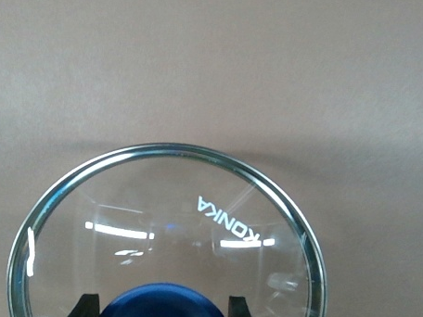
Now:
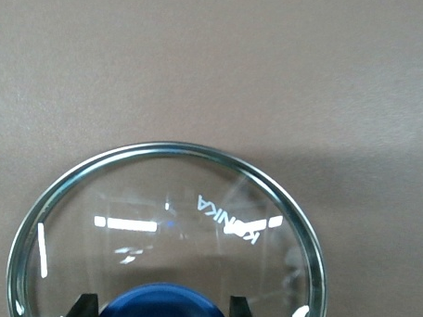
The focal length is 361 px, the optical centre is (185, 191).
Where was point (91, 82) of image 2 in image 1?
[68, 152]
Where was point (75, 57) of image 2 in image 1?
[58, 134]
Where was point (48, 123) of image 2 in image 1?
[38, 177]
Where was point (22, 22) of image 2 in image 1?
[23, 109]
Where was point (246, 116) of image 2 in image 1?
[173, 181]
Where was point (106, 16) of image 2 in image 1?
[80, 108]
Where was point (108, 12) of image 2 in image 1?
[82, 105]
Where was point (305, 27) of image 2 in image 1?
[218, 123]
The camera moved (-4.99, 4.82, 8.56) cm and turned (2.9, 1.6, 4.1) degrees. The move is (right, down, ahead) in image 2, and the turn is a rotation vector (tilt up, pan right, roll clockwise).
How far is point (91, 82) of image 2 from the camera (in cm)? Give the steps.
Match in image 1: (68, 152)
Lens distortion: small
With the camera's turn undone = (68, 152) rotated by (-2.9, -1.6, -4.1) degrees = (55, 179)
Disparity in y = 179 − 82 = 97 px
Pixels from centre = 179 − 191 = -12 px
Depth = (focal length × move down − pixels from centre × move ahead) / disparity = (361 × 4.82 − (-12) × 8.56) / 97 = (1740.02 − (-102.72)) / 97 = 1842.74 / 97 = 19.0 cm
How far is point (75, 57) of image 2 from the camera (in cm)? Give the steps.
Match in image 1: (58, 134)
Lens distortion: small
With the camera's turn undone = (58, 134) rotated by (-2.9, -1.6, -4.1) degrees = (44, 162)
Disparity in y = 162 − 57 = 105 px
Pixels from centre = 162 − 191 = -29 px
Depth = (focal length × move down − pixels from centre × move ahead) / disparity = (361 × 4.82 − (-29) × 8.56) / 105 = (1740.02 − (-248.24)) / 105 = 1988.26 / 105 = 18.9 cm
